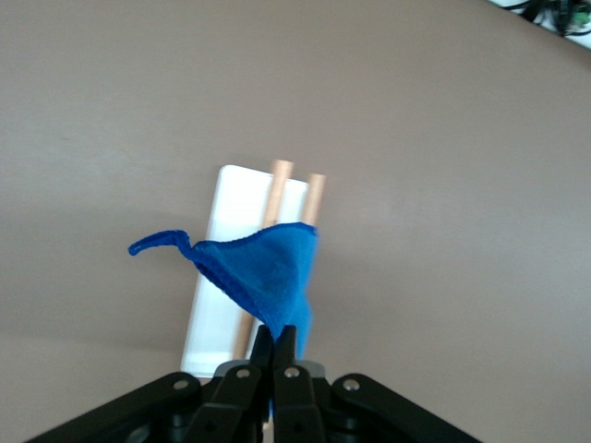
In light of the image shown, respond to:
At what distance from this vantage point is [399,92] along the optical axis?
1.557ft

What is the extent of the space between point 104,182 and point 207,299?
0.166 m

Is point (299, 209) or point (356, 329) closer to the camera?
point (299, 209)

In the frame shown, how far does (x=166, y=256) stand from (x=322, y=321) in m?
0.206

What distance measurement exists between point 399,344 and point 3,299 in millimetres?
460

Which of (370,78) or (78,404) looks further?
(370,78)

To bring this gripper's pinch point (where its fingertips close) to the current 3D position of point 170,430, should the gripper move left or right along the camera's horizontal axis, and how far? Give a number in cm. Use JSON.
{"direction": "left", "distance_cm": 2.9}

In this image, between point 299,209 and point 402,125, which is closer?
point 299,209

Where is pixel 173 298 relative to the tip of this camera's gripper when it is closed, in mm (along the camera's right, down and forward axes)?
(-129, 19, 233)

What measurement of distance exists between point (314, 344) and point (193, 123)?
0.302 meters

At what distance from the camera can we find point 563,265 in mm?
583

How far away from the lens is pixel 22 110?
0.346 metres

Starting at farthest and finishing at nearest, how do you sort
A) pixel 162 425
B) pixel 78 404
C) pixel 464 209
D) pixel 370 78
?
pixel 464 209, pixel 370 78, pixel 78 404, pixel 162 425

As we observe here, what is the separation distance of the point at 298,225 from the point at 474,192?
416 millimetres

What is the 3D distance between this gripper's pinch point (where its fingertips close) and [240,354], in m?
0.234

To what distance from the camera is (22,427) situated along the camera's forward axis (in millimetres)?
358

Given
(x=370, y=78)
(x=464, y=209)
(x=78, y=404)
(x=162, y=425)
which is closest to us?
(x=162, y=425)

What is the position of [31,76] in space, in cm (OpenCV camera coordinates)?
(-26.1, -14.6, 34.8)

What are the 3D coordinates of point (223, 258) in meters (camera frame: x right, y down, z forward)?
(-0.031, 0.014, 0.151)

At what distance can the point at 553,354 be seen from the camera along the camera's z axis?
0.583 meters

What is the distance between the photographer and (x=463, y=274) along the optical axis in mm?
520

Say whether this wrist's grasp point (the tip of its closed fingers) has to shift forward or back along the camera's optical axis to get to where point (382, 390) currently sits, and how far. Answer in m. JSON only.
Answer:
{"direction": "back", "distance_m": 0.056}

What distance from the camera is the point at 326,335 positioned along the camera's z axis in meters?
0.456

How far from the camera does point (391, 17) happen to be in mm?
467

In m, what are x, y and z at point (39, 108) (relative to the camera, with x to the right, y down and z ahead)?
(-0.256, -0.116, 0.351)

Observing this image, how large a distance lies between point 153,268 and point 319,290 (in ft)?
0.647

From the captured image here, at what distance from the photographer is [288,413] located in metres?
0.092
